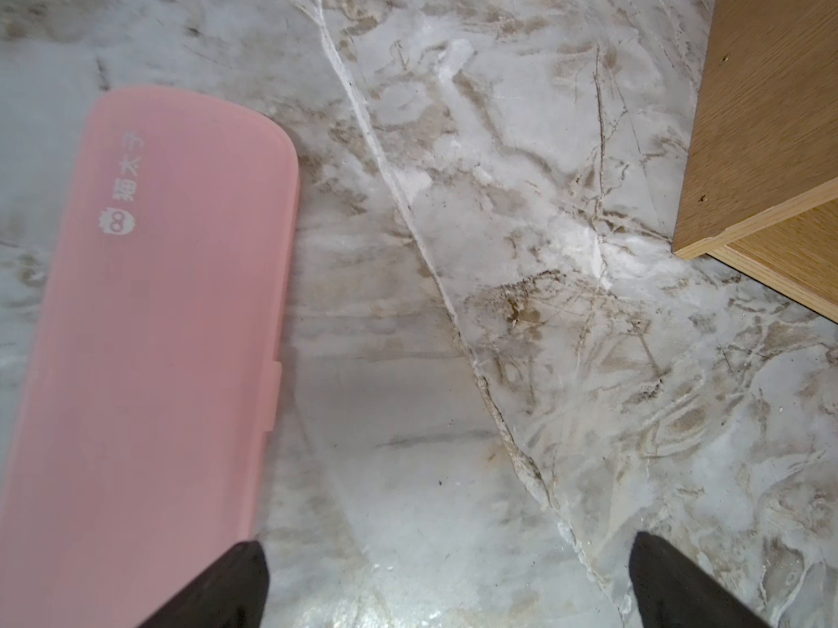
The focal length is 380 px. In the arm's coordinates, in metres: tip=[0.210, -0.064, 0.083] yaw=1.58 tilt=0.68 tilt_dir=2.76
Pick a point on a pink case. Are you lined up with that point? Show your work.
Pink case: pixel (146, 417)
Where the gripper would land if lowered straight down: (398, 492)
Error right in the image ≈ -0.098 m
Error up in the image ≈ 0.032 m
Image right, in the arm's axes = (cos(yaw), sin(yaw)) = (cos(1.58), sin(1.58)) = (-0.009, 1.000)
Image up, in the arm's axes = (-sin(yaw), cos(yaw)) = (-1.000, -0.009)
Move = error right · image right + error up · image up = -0.098 · (-0.009, 1.000) + 0.032 · (-1.000, -0.009) = (-0.031, -0.098) m
Goal = tip + move = (0.210, -0.064) + (-0.031, -0.098) = (0.179, -0.162) m
Distance to move = √((-0.031)² + (-0.098)²) = 0.103 m
Lined up (within 0.02 m)? 0.103 ≥ 0.02, so no
